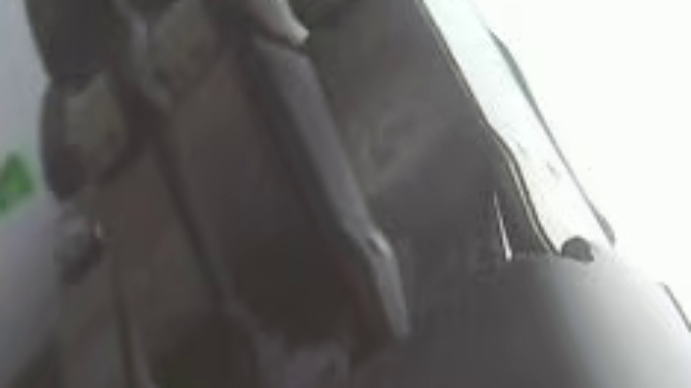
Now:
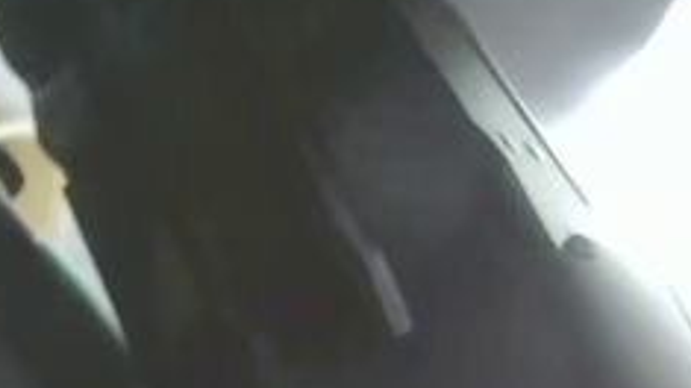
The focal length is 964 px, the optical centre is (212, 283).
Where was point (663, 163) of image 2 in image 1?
out of view
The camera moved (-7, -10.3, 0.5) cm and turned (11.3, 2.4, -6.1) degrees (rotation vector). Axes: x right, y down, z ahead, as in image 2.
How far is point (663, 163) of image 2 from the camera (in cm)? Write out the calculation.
Match in image 1: out of view, so can't triangulate
Depth ≈ 40.1 cm
